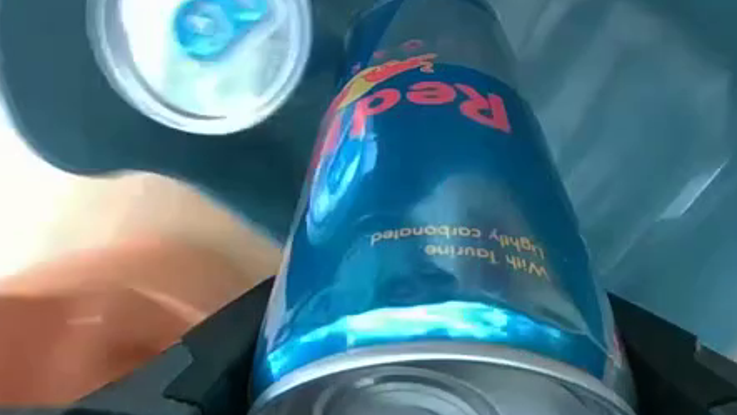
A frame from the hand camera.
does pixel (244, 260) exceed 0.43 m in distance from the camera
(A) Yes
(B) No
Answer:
B
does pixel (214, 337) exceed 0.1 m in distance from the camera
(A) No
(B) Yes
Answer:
A
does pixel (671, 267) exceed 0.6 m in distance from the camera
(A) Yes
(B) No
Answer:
B
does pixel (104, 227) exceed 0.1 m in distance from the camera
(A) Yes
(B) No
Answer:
A
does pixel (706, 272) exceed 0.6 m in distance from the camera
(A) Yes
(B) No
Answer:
B
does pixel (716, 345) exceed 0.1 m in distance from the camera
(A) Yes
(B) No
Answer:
A
